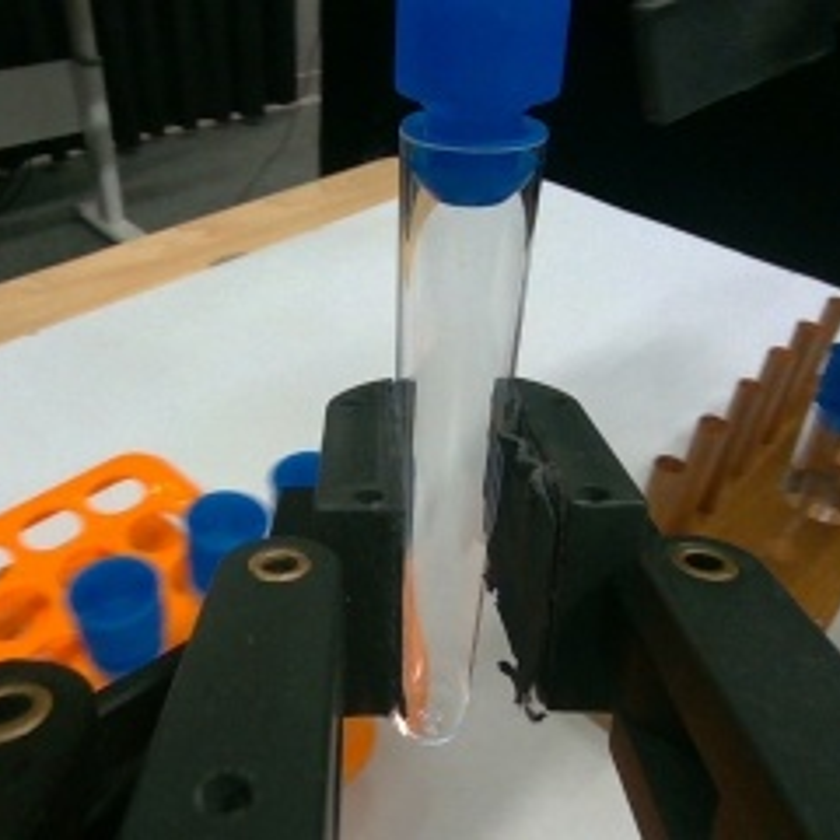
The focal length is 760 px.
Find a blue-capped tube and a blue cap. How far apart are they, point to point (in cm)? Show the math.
Blue-capped tube: pixel (481, 47), depth ≈ 5.5 cm
Blue cap: pixel (113, 589), depth ≈ 13.1 cm
Offset in the image plane ≈ 7.7 cm
Depth offset = 13.1 − 5.5 = 7.6 cm
Distance = √(offset in the image plane² + depth offset²) = √(7.7² + 7.6²) = 10.8 cm
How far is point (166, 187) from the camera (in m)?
2.091
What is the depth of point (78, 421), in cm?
34.5
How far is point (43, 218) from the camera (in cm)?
189.8
